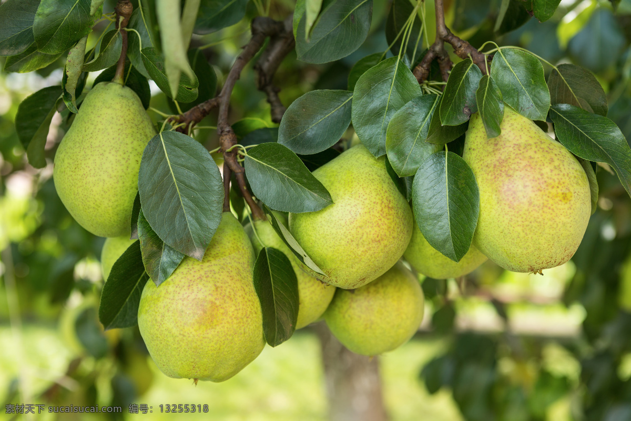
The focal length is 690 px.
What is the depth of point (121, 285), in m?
0.430
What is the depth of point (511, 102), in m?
0.392
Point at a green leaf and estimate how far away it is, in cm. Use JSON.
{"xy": [181, 192], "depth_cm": 39.1}
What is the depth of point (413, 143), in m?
0.395
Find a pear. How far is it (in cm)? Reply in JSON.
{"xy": [206, 310], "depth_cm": 39.5}
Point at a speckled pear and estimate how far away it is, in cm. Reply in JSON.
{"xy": [527, 195], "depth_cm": 37.5}
